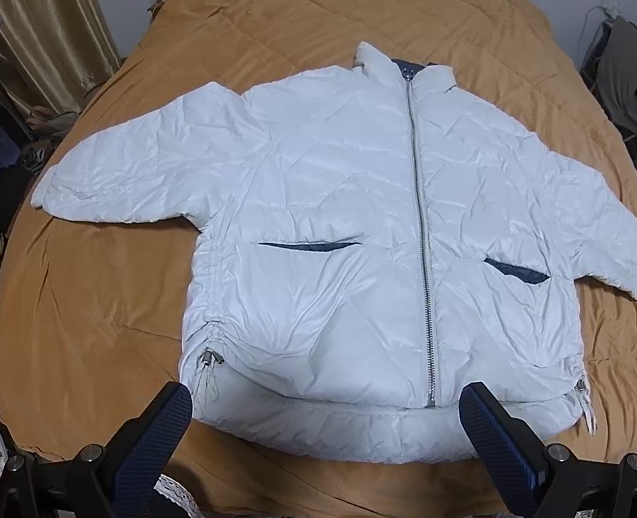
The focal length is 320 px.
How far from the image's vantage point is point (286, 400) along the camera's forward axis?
307mm

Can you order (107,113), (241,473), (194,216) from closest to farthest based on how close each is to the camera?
(241,473) < (194,216) < (107,113)

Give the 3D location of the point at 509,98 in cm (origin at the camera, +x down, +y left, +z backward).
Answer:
(-41.0, -46.5, -61.5)

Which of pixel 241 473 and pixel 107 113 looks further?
pixel 107 113

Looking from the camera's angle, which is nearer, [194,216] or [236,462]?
[236,462]

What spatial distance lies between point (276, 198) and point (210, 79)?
0.39m

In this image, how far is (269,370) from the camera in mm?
320

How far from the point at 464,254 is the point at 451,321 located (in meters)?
0.11

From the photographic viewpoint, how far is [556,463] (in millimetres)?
53

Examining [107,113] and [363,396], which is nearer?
[363,396]

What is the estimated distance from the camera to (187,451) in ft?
0.99

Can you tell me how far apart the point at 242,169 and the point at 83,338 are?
0.34 m

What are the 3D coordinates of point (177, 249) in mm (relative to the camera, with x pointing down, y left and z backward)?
(-16, 195, -412)

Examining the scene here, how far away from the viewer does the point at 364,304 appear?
360 millimetres

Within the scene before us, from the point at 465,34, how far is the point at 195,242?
1016 mm

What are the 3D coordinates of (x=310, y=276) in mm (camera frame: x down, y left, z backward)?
(21, 10, -384)

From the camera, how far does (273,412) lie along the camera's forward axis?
298mm

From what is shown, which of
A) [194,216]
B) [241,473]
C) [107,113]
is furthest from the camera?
[107,113]

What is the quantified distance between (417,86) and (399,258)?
0.40 meters

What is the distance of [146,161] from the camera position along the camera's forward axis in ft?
1.55

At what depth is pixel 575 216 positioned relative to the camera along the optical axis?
43.9 cm

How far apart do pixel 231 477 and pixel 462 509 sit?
288mm

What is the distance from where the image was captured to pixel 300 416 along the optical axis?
0.30 meters
